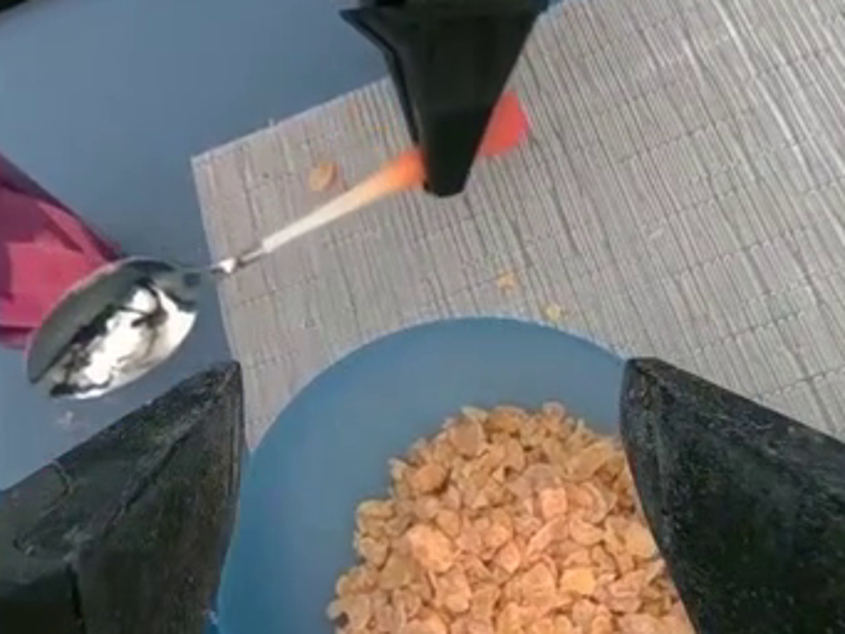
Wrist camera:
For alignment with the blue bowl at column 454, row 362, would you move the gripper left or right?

Right.

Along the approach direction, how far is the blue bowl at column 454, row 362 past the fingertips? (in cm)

16.9 centimeters.

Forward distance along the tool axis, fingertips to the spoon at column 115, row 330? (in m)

0.153 meters.

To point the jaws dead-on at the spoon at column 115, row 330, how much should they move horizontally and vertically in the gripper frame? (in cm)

9.6 centimeters left / 5.8 centimeters down.

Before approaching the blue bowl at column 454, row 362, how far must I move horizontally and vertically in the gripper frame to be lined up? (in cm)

2.2 centimeters right / 7.8 centimeters down.

